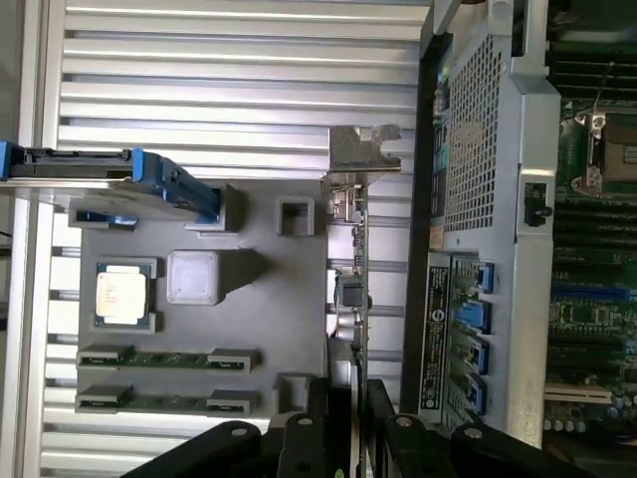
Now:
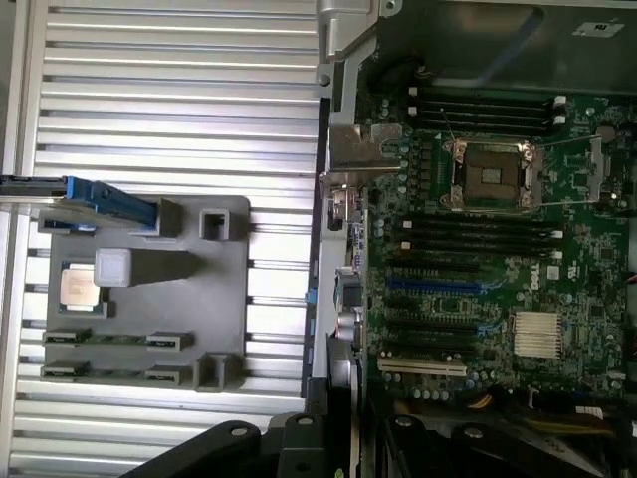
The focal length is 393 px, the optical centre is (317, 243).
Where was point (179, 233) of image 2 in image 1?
[241, 227]
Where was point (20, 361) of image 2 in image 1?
[46, 385]
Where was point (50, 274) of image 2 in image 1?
[81, 278]
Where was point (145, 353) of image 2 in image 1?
[204, 375]
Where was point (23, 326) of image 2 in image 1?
[48, 341]
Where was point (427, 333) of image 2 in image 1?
[555, 348]
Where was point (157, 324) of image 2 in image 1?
[217, 339]
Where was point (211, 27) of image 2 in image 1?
out of view
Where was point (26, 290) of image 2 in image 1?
[51, 297]
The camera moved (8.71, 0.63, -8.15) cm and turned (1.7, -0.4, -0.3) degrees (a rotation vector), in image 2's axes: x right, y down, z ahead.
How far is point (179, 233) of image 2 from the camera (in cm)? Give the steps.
Match in image 1: (241, 227)
Lens distortion: small
With the camera's turn undone = (241, 227) rotated by (-1.7, 0.4, 0.3) degrees = (244, 238)
Parallax in x = 244 - 179 = 65 px
Pixels from centre = 244 - 317 = -73 px
Depth = (focal length * move right - pixels from centre * move ahead) / parallax = (393 * 8.71 - (-73) * (-8.15)) / 65 = (3423.03 - 594.95) / 65 = 2828.08 / 65 = 43.5 cm
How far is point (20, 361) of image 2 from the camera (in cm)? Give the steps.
Match in image 1: (46, 385)
Lens distortion: small
With the camera's turn undone = (46, 385) rotated by (-1.7, 0.4, 0.3) degrees = (46, 396)
Parallax in y = 396 - 361 = 35 px
Pixels from centre = 396 - 243 = 153 px
Depth = (focal length * move down - pixels from centre * move ahead) / parallax = (393 * 0.63 - 153 * (-8.15)) / 35 = (247.59 - (-1246.95)) / 35 = 1494.54 / 35 = 42.7 cm
